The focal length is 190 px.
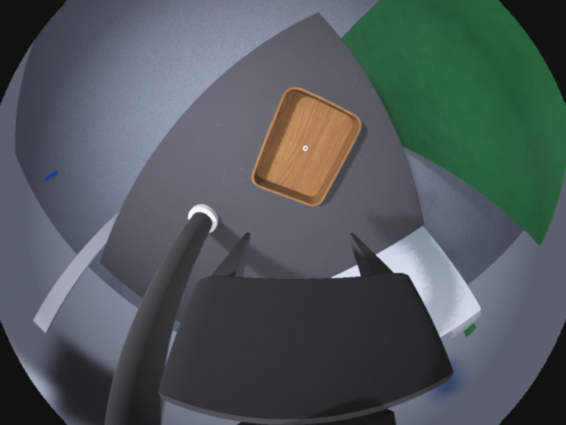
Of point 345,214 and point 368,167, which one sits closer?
point 368,167

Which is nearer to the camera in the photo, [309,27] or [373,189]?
[309,27]

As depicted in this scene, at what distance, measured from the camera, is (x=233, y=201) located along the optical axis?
495 millimetres

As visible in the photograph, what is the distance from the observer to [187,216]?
1.716ft

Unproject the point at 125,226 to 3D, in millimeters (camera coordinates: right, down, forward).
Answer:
(-616, 53, 552)

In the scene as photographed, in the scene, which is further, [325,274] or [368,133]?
[325,274]

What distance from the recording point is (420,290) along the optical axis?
44.2 centimetres

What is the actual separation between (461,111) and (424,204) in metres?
1.433

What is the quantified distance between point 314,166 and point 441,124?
1.855ft

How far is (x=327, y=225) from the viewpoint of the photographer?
535 millimetres

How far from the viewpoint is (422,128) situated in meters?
0.627

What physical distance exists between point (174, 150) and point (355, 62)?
48.9 cm

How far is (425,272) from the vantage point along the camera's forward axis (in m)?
0.469

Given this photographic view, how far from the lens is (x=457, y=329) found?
1042 mm

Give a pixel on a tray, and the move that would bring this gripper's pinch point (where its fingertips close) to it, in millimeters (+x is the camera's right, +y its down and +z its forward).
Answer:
(311, 132), offset (51, -199, 249)

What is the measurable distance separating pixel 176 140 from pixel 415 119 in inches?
36.78

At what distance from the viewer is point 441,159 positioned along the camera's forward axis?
1.993 ft

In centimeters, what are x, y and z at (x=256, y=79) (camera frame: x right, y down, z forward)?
(-5.6, -28.8, 33.4)
